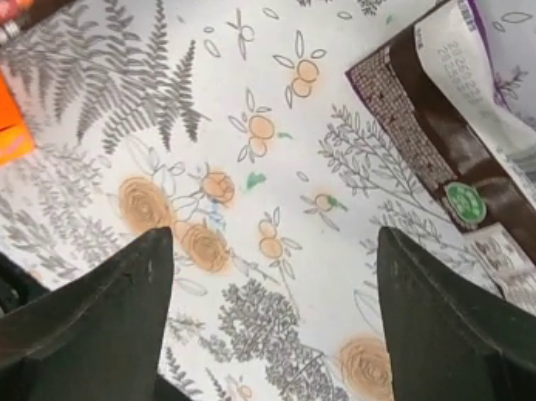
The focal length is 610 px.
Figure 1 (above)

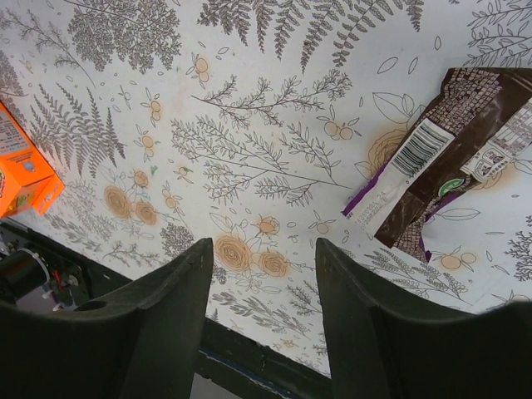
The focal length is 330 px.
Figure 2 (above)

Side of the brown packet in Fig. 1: right.
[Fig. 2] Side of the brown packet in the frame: right.
